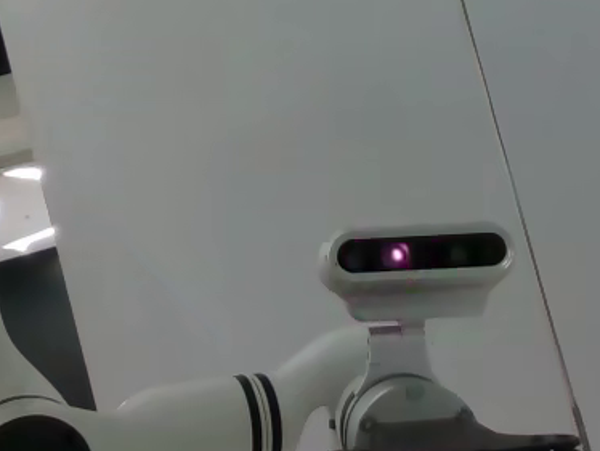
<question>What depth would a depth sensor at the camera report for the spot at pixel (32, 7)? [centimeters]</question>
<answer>Approximately 85.6 cm.</answer>
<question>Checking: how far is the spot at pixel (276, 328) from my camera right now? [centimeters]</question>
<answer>It's about 82.0 cm away.</answer>
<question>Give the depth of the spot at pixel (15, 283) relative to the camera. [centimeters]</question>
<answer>Roughly 439.5 cm from the viewpoint.</answer>
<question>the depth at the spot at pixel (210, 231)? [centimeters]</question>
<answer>83.0 cm, roughly.</answer>
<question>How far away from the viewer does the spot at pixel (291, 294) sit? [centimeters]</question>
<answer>81.8 cm.</answer>
